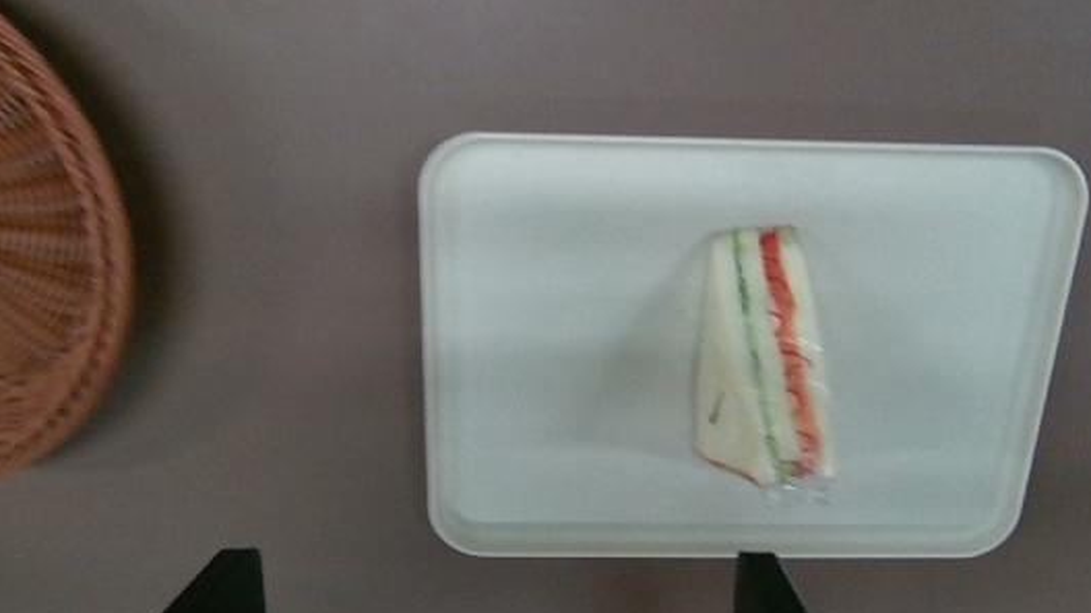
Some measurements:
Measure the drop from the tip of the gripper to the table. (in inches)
~12 inches
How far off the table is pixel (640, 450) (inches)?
~0 inches
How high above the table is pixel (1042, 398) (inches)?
~0 inches
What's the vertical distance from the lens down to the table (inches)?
~18 inches
